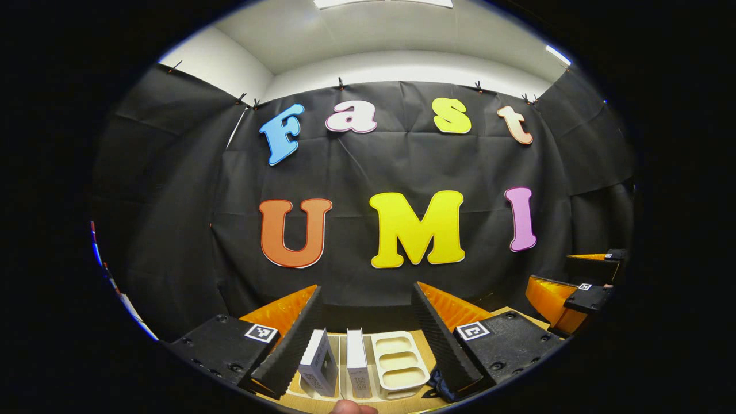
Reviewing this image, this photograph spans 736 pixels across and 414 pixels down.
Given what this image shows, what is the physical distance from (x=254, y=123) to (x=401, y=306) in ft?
3.772

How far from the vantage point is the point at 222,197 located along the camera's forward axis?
0.582 metres

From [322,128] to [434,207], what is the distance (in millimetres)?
574

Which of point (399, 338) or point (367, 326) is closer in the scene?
point (399, 338)

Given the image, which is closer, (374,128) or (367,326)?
(367,326)

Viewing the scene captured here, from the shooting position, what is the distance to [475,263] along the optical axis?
0.547 meters

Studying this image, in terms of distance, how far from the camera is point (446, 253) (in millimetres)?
554

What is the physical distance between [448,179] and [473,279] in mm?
428

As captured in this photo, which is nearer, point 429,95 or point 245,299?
point 245,299

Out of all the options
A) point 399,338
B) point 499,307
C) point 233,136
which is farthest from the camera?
point 233,136

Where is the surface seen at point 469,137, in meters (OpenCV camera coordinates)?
(0.421, -0.342, 0.614)

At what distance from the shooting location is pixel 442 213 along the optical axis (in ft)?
1.895

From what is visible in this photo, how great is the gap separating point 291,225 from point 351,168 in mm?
317

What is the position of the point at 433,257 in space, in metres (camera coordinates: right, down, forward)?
(0.215, 0.178, 0.555)

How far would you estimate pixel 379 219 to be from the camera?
0.593 m

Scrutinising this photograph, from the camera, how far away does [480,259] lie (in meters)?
0.543

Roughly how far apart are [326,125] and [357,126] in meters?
0.136

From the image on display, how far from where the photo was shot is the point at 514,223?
502 millimetres

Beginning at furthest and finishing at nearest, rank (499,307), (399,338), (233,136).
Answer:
(233,136) > (499,307) > (399,338)

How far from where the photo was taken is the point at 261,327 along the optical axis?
64 mm

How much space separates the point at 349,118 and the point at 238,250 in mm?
766

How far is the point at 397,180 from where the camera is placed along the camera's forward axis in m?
0.617

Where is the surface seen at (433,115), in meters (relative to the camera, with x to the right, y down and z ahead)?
(0.284, -0.463, 0.657)
